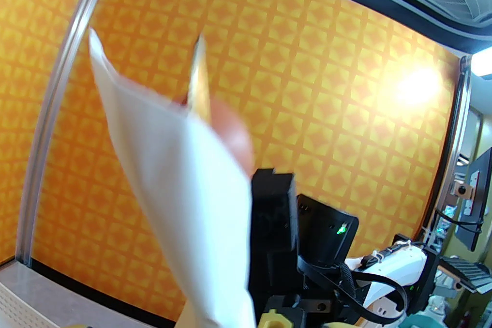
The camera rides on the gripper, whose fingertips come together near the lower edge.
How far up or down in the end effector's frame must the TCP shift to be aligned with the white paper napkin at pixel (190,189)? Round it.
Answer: up 4 centimetres
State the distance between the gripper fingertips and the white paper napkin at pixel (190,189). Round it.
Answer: about 4 centimetres
